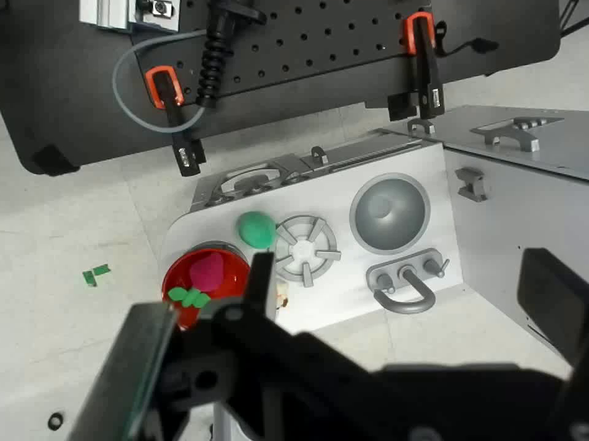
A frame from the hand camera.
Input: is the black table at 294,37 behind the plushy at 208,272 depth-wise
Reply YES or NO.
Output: NO
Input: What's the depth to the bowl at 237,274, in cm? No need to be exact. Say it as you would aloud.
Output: eighty-one centimetres
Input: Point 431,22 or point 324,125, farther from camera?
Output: point 324,125
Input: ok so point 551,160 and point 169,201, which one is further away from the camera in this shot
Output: point 169,201
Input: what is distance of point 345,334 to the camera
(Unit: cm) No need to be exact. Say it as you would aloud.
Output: one hundred thirty-seven centimetres
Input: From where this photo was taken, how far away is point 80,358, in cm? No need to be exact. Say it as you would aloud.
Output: one hundred thirty-four centimetres
